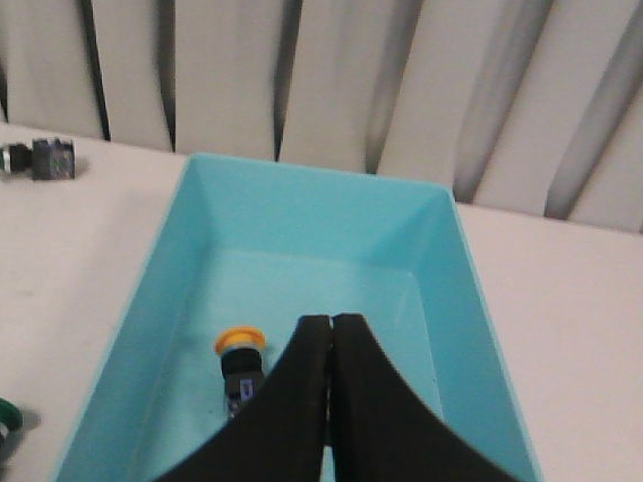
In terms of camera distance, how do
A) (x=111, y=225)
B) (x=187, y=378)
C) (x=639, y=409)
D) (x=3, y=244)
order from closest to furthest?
1. (x=187, y=378)
2. (x=639, y=409)
3. (x=3, y=244)
4. (x=111, y=225)

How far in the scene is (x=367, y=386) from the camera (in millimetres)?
85

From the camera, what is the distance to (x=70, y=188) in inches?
22.96

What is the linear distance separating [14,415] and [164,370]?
0.10 meters

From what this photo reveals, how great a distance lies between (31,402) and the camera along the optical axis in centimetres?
39.3

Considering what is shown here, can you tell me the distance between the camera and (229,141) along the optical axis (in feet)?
2.07

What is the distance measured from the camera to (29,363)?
1.371 feet

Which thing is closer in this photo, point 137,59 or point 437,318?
point 437,318

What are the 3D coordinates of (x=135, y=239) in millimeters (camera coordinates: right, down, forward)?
(-178, -2, 537)

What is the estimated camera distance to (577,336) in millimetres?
523

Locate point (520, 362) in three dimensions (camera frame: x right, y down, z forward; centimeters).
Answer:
(17.2, 10.5, 48.6)

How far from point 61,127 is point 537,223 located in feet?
1.86

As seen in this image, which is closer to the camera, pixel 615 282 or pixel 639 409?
pixel 639 409

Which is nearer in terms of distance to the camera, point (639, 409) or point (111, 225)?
point (639, 409)

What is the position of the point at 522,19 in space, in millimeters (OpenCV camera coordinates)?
(196, -216, 538)

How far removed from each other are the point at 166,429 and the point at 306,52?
0.37 metres

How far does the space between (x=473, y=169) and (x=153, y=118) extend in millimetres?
374

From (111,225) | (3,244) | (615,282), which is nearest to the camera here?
(3,244)

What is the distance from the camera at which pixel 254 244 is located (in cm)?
53.3

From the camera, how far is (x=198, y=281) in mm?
501

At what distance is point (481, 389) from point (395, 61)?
1.171ft

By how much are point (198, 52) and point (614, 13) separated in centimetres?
39.6

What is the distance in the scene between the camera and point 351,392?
0.08 metres
